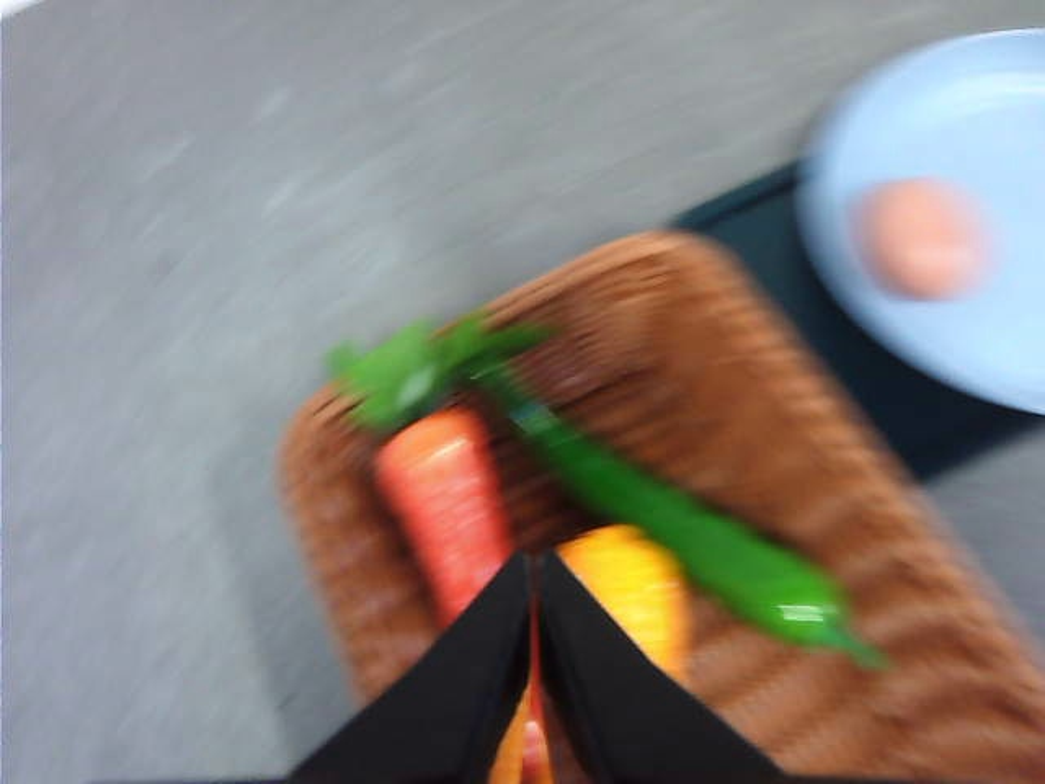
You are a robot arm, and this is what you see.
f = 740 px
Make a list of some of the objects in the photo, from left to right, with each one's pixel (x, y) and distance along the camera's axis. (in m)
1. orange toy carrot: [436, 472], 0.275 m
2. yellow toy vegetable: [639, 582], 0.265 m
3. brown wicker basket: [662, 350], 0.332 m
4. green toy chili pepper: [764, 583], 0.264 m
5. pink round object: [921, 237], 0.323 m
6. dark rectangular tray: [933, 427], 0.321 m
7. light blue plate: [965, 111], 0.376 m

